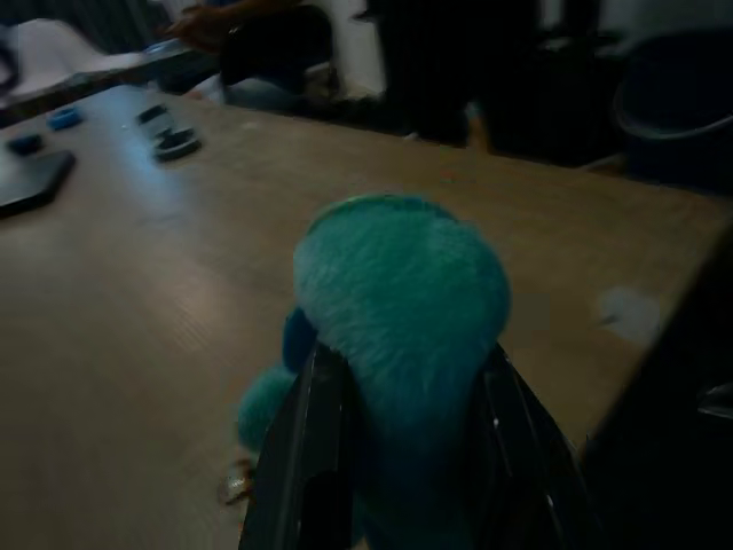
how much deeper in the frame is the point at (189,213) than the pom-pom located at (401,309) 367 millimeters.
how much deeper in the frame is the point at (182,244) than the point at (100,321) 67 millimeters.
how much deeper in the frame is the point at (170,338) than the point at (336,292) 226 millimeters.
how much deeper in the frame is the point at (608,338) than the point at (359,285) 165 millimeters.
Report the point-to-point distance between the pom-pom located at (401,309) and the point at (608,338). 211 millimeters.
Determine the distance from the point at (182,244) to the point at (189,213). 53 millimeters.
